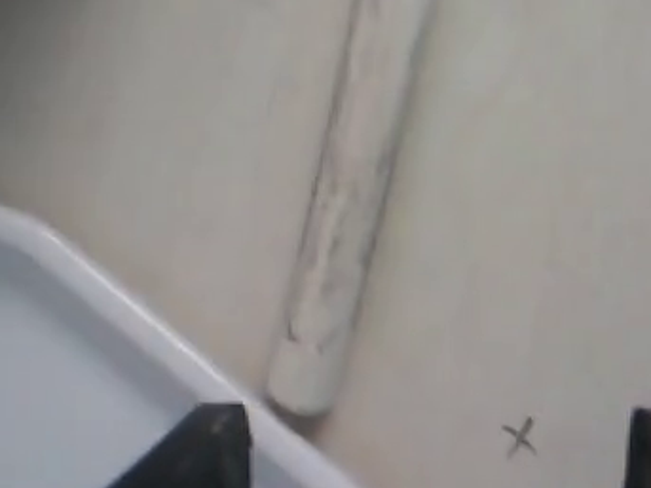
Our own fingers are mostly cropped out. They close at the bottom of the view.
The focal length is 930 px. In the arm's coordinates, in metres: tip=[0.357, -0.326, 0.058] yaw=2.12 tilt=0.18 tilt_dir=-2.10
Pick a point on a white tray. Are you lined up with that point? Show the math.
White tray: at (4, 380)
Where the gripper would land: (475, 305)
Gap right in the image: about -0.104 m
Gap up in the image: about -0.020 m
Image right, in the arm's axes = (cos(yaw), sin(yaw)) = (cos(2.12), sin(2.12)) = (-0.522, 0.853)
Image up, in the arm's axes = (-sin(yaw), cos(yaw)) = (-0.853, -0.522)
Move = gap right * image right + gap up * image up = -0.104 * (-0.522, 0.853) + (-0.020) * (-0.853, -0.522) = (0.071, -0.078) m
Target = tip + move = (0.357, -0.326) + (0.071, -0.078) = (0.428, -0.404) m
Length of the move = sqrt(0.071^2 + (-0.078)^2) = 0.105 m
Lined up (within 0.02 m)? 0.105 >= 0.02, so no
